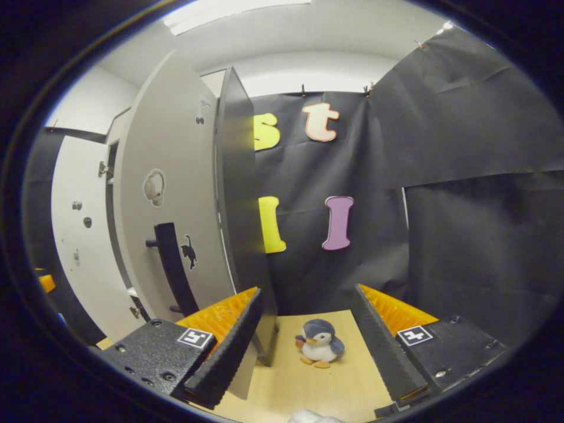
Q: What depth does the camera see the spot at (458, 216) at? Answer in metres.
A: 0.411 metres
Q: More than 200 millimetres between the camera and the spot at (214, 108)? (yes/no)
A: yes
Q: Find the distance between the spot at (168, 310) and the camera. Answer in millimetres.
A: 173 millimetres
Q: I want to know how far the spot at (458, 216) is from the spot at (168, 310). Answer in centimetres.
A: 77.3 centimetres
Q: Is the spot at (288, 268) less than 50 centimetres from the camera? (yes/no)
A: no
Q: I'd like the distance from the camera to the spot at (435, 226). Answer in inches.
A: 20.5 inches
